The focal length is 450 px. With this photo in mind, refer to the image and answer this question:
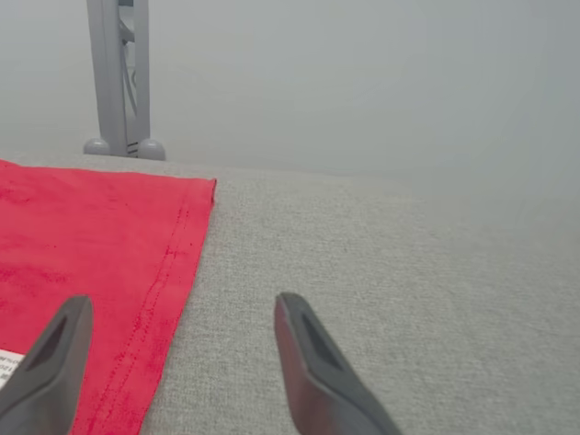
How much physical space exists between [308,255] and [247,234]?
3.4 centimetres

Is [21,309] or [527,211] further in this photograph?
[527,211]

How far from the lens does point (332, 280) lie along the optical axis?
22.5 centimetres

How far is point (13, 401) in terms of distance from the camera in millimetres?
64

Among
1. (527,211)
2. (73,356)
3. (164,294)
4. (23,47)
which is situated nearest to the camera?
(73,356)

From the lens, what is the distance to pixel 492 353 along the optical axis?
20.5 cm

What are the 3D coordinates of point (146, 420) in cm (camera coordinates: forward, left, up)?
(14.0, 4.6, -6.8)

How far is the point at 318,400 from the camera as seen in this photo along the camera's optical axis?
80 mm

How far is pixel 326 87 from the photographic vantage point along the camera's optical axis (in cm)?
58.8

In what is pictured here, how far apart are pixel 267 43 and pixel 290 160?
148mm

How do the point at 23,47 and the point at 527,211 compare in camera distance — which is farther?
the point at 23,47

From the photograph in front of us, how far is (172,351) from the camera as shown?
0.544 ft

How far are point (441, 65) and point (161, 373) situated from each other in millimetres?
526

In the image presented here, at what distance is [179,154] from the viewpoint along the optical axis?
2.047 ft

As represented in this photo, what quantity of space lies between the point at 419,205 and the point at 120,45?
1.383ft

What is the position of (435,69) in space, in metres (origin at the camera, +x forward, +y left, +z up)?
(0.583, -0.157, 0.164)

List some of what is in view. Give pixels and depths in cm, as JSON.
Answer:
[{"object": "grey post", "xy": [112, 30], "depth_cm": 53.7}]

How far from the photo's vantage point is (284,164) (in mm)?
637
